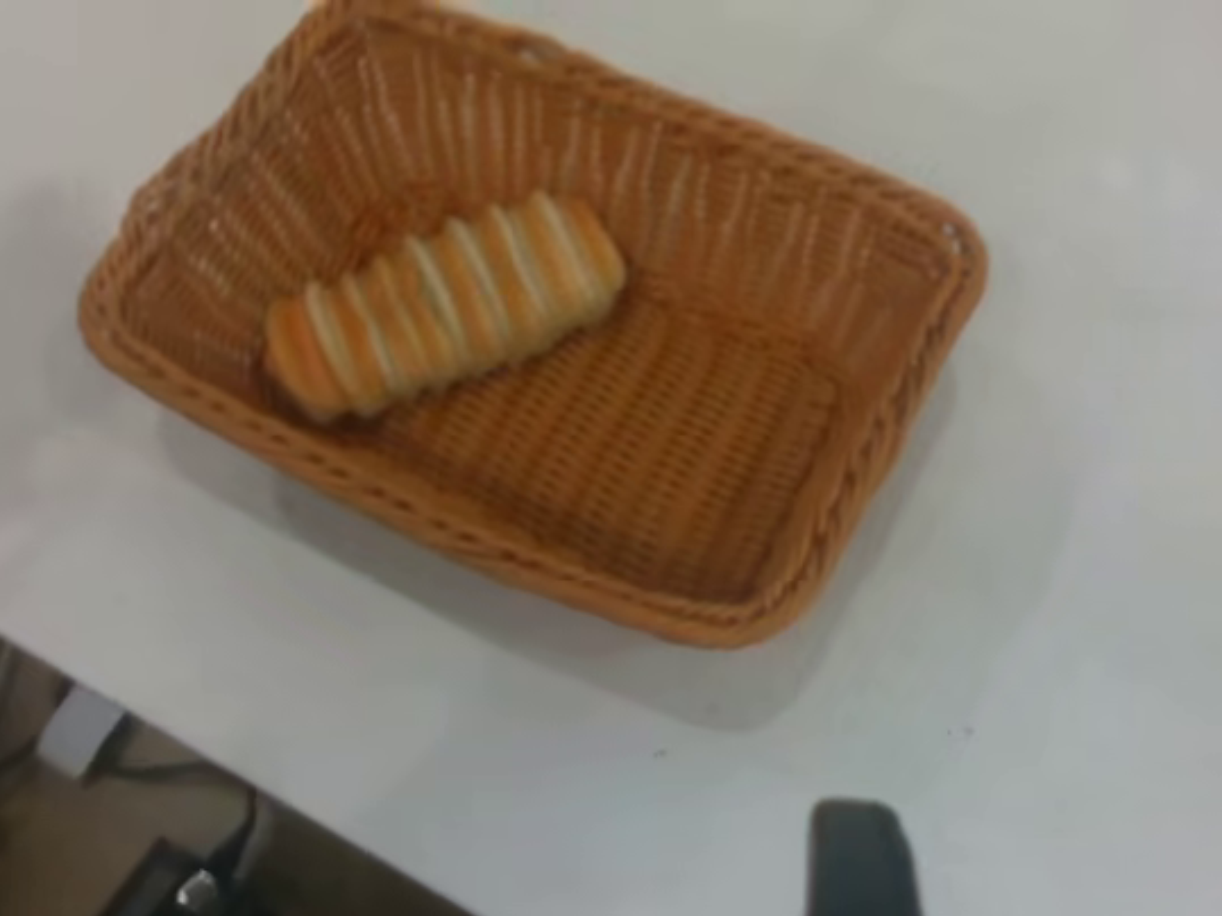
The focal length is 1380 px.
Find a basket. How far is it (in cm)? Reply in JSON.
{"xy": [885, 454], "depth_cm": 46.2}
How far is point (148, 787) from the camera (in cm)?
143.1
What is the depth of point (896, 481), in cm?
56.4
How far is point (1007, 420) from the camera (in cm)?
57.2
